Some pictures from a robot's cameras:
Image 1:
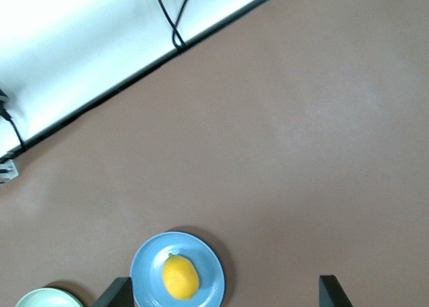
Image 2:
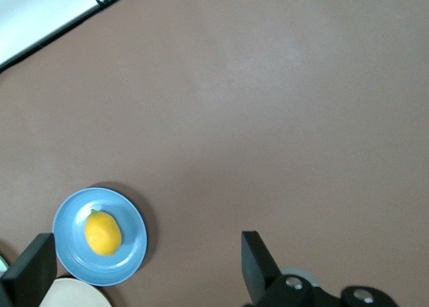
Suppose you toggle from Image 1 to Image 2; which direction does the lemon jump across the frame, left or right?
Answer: Left.
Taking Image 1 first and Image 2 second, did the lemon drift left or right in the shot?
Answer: Left.
